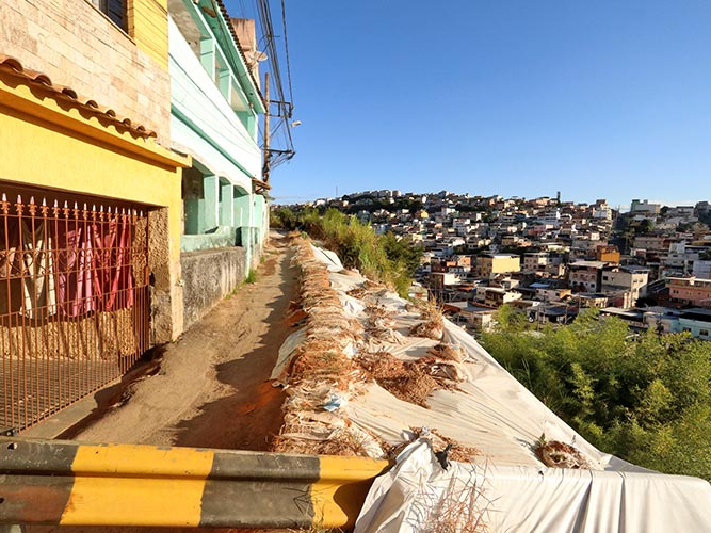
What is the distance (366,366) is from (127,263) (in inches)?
138

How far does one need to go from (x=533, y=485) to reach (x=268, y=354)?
395cm

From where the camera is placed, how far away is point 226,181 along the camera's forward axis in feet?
35.1

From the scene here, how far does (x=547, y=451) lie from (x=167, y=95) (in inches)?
265

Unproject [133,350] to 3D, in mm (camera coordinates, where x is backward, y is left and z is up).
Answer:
(-5337, 3028, -1147)

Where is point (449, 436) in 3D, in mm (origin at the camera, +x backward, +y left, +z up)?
(-3287, -809, -1463)

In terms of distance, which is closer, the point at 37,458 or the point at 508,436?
the point at 37,458

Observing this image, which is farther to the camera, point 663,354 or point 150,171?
point 663,354

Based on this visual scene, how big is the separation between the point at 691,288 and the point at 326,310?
3793 cm

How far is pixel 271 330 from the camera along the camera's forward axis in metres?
6.52

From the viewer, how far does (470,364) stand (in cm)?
510

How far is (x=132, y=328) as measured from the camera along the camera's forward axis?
5.34 metres

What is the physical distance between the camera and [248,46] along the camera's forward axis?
47.5 ft

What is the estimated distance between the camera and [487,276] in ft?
161

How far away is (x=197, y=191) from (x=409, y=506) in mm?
9441

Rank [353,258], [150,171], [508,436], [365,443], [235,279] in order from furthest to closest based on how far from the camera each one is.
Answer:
[353,258]
[235,279]
[150,171]
[508,436]
[365,443]

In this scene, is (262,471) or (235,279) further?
(235,279)

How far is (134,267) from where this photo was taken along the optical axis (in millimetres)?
5337

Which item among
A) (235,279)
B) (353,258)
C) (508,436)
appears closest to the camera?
(508,436)

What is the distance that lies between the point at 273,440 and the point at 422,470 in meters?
1.06

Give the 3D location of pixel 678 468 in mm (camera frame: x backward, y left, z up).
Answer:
(-3844, -3297, -2062)

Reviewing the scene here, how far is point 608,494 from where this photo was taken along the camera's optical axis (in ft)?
7.79

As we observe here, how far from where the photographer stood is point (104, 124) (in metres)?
3.90
